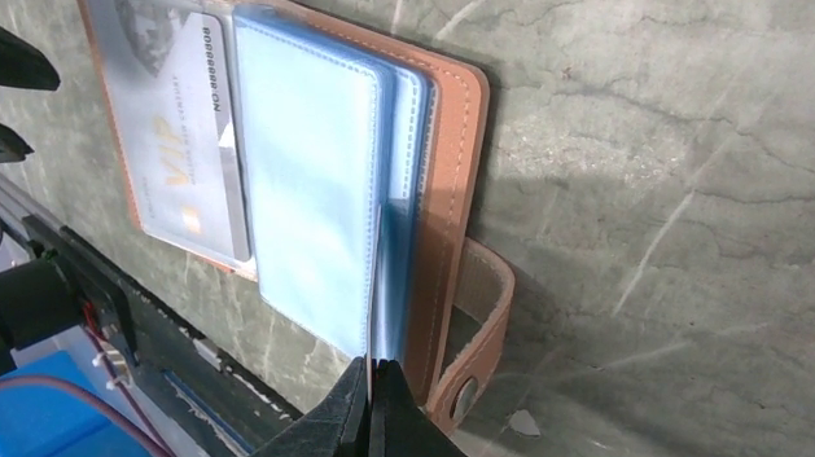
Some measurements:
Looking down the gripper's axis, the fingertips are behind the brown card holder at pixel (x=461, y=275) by 17 mm.
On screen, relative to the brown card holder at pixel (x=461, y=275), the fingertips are lower.
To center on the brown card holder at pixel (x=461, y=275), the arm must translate right.
